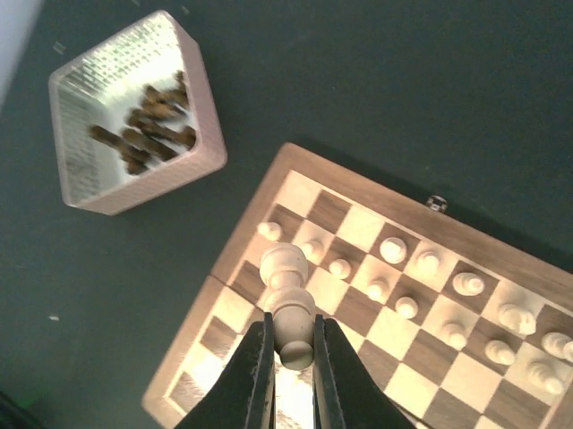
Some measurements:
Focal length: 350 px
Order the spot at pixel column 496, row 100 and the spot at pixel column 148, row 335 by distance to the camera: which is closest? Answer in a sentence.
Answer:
That would be the spot at pixel column 496, row 100.
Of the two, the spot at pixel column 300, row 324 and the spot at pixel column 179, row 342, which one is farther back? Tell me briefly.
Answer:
Probably the spot at pixel column 179, row 342.
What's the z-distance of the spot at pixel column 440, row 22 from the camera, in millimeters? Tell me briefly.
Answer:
About 321 millimetres from the camera.
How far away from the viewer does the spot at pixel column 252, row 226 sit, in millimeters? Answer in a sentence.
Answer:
That's 322 millimetres.
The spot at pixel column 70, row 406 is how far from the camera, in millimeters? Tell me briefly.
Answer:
Maybe 387 millimetres.
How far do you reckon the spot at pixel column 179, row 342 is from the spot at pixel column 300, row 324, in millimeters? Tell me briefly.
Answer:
Best guess: 280 millimetres.
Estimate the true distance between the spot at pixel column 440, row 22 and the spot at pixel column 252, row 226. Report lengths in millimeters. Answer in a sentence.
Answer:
It comes to 257 millimetres.
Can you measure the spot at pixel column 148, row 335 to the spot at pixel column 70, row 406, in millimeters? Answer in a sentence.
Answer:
It comes to 129 millimetres.
